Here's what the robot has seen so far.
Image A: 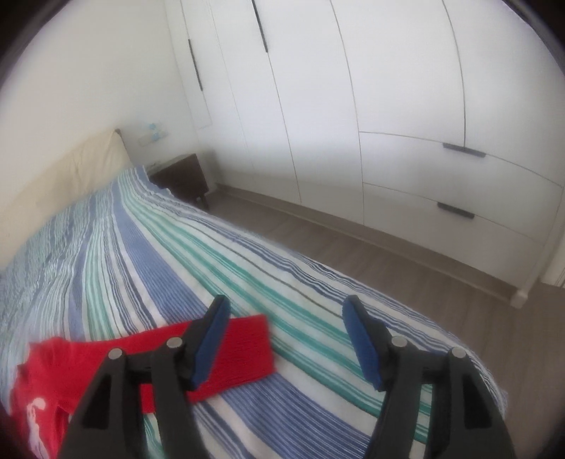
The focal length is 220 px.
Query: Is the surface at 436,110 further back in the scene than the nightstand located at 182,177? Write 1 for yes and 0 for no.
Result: 0
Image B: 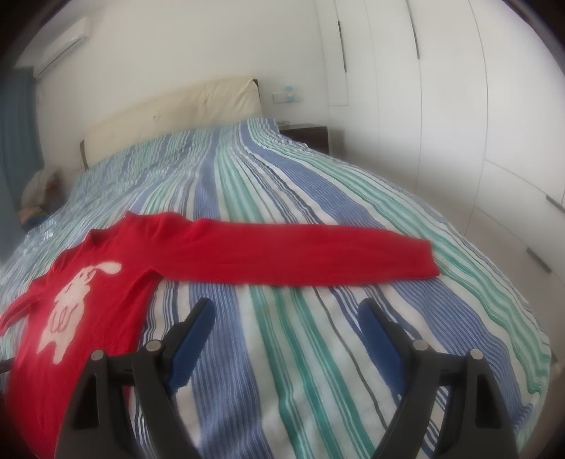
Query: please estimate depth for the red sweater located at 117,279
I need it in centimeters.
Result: 23.8 cm
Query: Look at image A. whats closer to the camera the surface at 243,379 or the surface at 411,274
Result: the surface at 243,379
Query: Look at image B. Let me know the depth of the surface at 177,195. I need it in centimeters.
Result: 45.8 cm
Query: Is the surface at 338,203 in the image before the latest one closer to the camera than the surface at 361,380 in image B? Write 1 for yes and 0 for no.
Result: 0
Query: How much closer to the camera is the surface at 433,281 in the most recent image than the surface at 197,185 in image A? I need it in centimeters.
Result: 129.9 cm
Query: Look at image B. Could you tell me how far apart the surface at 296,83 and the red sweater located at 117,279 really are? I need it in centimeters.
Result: 190.5 cm
